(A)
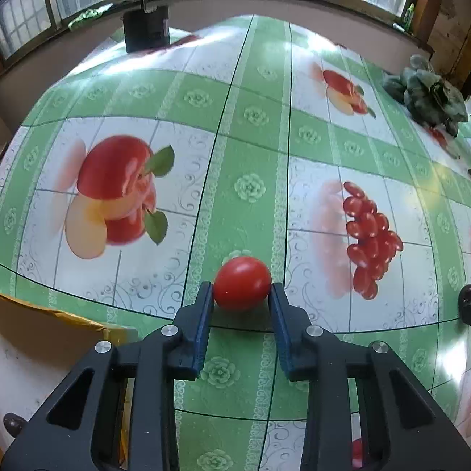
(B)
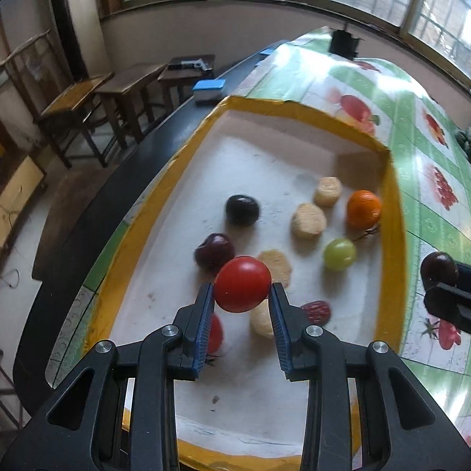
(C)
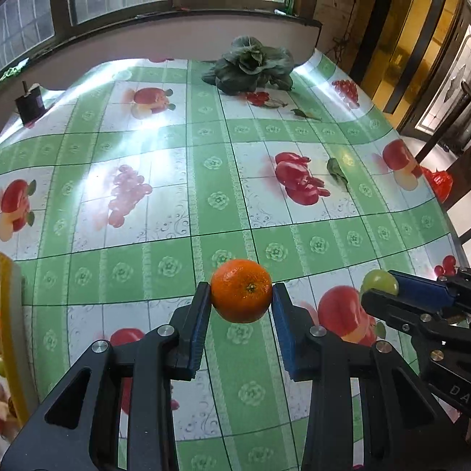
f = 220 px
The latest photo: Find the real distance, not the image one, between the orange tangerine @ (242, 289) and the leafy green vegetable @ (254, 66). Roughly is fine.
It comes to 402 millimetres.
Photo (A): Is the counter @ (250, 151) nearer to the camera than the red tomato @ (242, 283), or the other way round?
That's the red tomato.
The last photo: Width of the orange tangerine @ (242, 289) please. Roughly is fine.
I'd say 32 millimetres.
